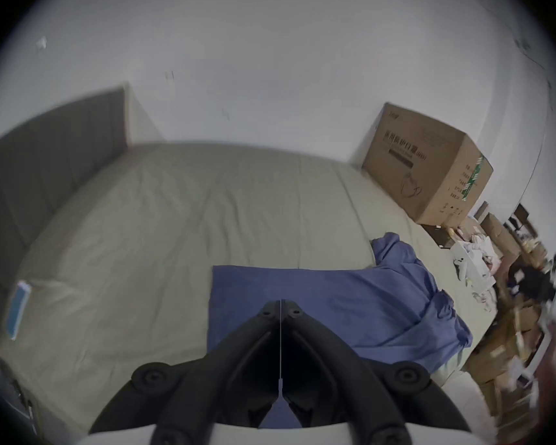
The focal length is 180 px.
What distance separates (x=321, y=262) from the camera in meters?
0.422

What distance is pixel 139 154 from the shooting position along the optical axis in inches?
27.88

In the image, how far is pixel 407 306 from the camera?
0.338 m

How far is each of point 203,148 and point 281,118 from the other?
448mm

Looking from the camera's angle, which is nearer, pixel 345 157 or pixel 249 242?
pixel 249 242

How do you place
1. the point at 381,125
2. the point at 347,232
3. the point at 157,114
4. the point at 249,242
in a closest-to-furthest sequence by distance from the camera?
the point at 249,242
the point at 347,232
the point at 157,114
the point at 381,125

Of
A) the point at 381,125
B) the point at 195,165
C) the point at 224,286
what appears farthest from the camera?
the point at 381,125

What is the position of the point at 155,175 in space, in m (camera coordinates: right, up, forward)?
(-0.453, 0.175, 0.574)

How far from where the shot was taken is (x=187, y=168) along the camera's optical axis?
65.5 cm

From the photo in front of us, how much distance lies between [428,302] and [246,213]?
56.3 cm

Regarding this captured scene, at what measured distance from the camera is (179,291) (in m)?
0.295

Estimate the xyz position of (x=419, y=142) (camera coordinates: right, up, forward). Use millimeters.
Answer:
(712, 409, 694)

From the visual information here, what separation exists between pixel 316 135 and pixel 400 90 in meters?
0.682

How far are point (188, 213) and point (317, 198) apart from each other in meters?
0.438

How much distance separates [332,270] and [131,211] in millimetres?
559

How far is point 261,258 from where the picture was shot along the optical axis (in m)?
0.396

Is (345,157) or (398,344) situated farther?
(345,157)

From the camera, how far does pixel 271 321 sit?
8.5 centimetres

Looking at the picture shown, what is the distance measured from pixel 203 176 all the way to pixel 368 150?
1.056 metres

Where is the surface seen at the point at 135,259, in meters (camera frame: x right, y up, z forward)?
(-0.304, -0.079, 0.313)

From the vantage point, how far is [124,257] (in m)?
0.308

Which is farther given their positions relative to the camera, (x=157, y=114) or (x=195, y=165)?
(x=157, y=114)

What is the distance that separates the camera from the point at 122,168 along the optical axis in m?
0.587
